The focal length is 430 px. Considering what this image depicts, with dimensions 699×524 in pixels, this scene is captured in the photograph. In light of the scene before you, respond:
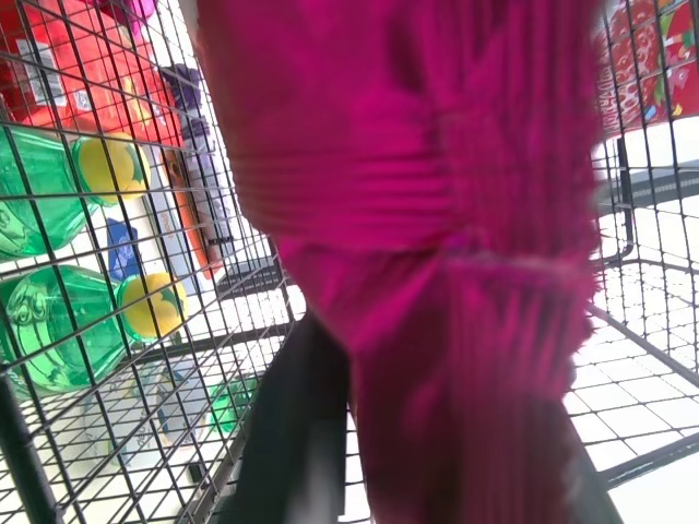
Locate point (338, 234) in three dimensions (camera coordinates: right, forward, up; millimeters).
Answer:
(-1, 66, 4)

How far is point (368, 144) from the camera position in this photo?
0.061 m

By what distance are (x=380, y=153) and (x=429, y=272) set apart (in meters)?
0.018

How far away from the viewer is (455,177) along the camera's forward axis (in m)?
0.060

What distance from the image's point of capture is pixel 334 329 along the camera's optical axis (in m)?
0.071

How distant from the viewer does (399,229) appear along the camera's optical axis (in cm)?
6.3

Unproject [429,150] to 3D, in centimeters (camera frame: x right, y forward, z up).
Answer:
(1.2, 6.0, 1.6)

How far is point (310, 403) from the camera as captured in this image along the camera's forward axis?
66mm

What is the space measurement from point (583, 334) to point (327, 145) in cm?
4.6

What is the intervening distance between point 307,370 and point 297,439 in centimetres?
1.1

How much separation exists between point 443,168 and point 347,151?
0.55 inches

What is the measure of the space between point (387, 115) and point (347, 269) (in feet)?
0.077

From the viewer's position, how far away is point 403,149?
0.199 ft

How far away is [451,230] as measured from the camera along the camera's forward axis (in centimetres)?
6.2

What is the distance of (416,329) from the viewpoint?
6.4 cm

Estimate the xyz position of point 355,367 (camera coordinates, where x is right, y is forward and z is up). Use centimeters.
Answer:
(0.2, 6.9, -1.7)

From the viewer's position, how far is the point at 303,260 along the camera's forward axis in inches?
2.82
